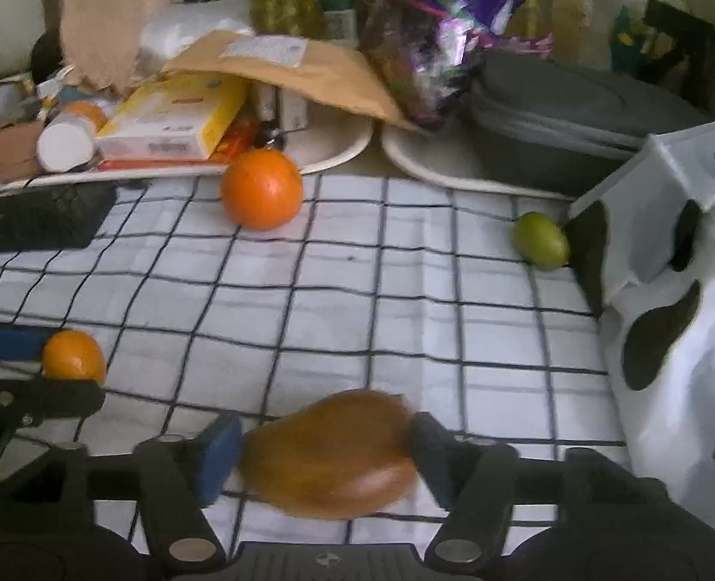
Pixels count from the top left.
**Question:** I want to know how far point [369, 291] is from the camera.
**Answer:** 0.249 meters.

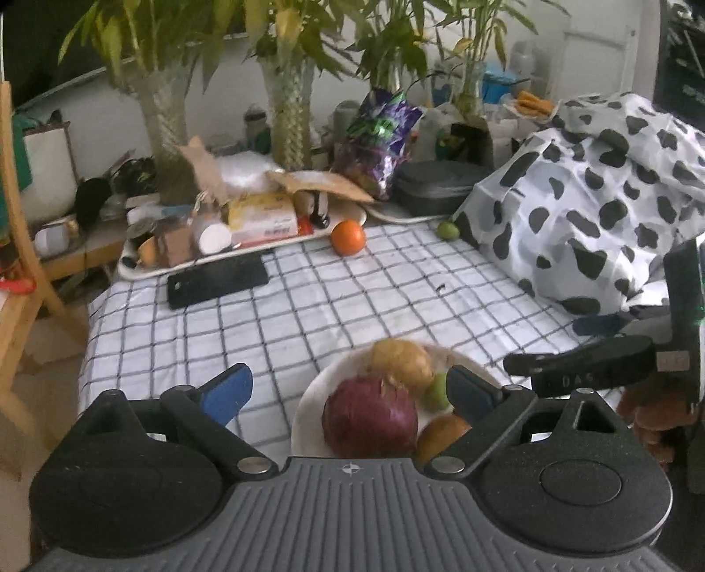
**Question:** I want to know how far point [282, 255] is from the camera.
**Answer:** 0.484 meters.

